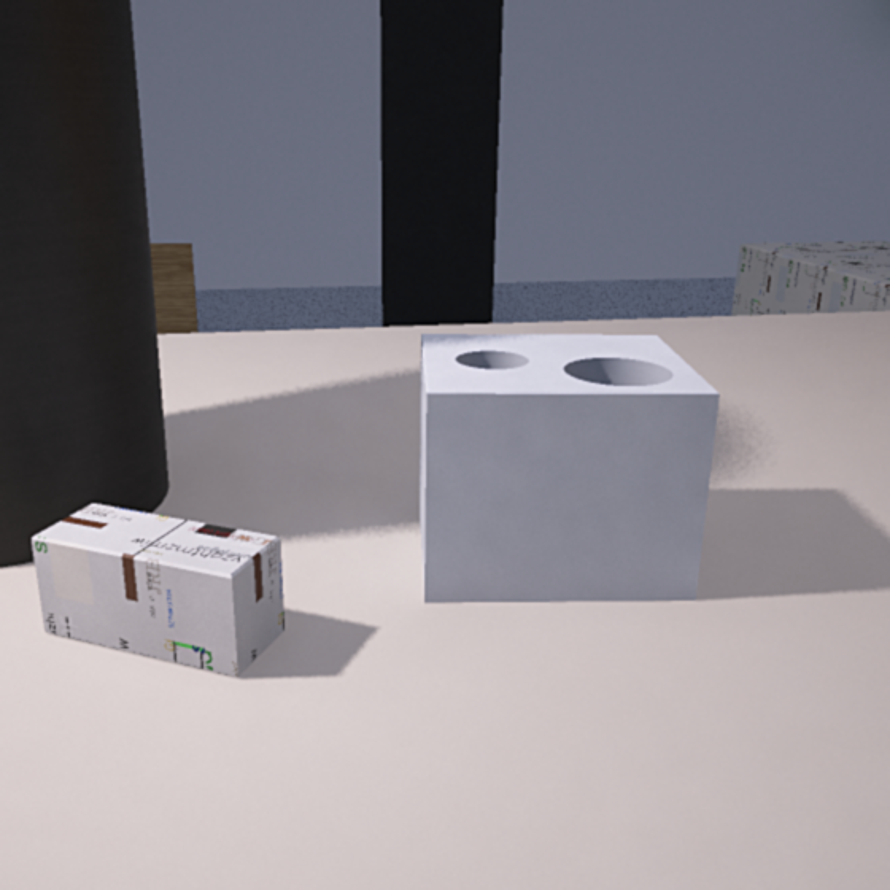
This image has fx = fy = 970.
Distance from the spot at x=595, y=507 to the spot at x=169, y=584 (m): 0.131
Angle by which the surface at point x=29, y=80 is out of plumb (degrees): 0
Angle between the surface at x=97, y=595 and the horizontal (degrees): 90
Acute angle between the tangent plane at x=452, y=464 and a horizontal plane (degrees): 90
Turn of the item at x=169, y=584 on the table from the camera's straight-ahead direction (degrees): 71
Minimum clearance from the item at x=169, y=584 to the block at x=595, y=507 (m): 0.047
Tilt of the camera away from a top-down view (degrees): 70
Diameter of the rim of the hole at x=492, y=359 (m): 0.025
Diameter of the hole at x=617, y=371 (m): 0.036
